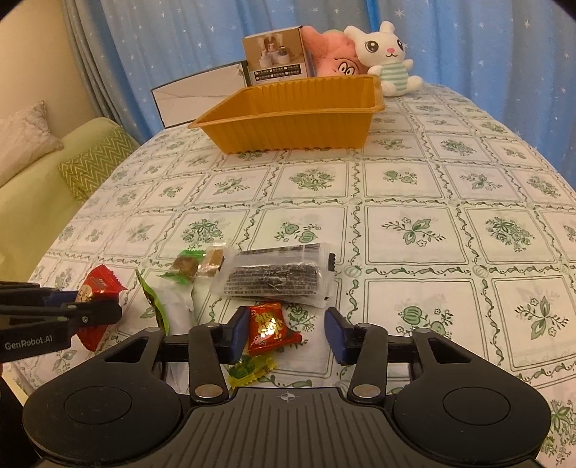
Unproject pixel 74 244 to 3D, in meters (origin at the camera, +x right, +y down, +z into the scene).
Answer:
(-0.333, -0.007, 0.325)

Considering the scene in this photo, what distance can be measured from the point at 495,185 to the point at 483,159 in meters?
0.066

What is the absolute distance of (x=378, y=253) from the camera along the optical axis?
0.205 meters

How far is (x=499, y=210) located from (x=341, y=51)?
497 mm

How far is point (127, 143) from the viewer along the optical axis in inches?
44.25

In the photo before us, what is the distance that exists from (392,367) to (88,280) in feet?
0.764

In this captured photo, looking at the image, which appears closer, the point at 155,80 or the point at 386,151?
the point at 386,151

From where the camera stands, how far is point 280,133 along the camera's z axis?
34.1cm

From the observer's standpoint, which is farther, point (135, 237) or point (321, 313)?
point (135, 237)

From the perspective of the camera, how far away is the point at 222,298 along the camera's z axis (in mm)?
204

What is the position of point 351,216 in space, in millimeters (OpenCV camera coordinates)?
(59, -30, 243)

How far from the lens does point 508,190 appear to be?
22.4 cm

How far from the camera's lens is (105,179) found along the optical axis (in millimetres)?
1027

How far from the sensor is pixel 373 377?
0.062 metres

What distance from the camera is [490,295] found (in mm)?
154

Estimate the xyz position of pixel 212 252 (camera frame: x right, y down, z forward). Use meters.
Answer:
(-0.065, 0.003, 0.229)

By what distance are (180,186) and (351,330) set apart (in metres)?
0.344

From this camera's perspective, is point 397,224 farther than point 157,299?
Yes

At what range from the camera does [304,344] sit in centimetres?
16.5

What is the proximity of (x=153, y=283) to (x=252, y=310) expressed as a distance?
133 millimetres

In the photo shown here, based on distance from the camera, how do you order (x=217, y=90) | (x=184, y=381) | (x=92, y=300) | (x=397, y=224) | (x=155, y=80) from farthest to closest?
(x=155, y=80) > (x=217, y=90) > (x=397, y=224) > (x=92, y=300) > (x=184, y=381)

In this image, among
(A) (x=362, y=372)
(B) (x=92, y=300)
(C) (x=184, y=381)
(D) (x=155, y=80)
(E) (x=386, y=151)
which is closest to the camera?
(A) (x=362, y=372)

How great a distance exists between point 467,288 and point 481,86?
808 millimetres
